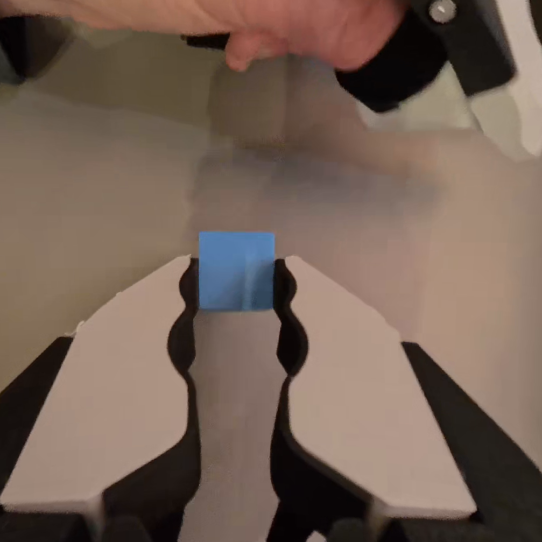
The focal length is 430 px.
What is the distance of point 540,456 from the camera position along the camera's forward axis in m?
0.201

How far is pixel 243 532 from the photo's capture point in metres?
0.175

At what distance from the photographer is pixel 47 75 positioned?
7.67 inches

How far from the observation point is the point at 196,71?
8.13 inches

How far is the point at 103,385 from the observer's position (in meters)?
0.077

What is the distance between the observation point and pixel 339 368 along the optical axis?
86 mm

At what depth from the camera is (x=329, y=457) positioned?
0.224 ft

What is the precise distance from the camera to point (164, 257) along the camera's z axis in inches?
7.47

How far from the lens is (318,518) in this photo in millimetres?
70
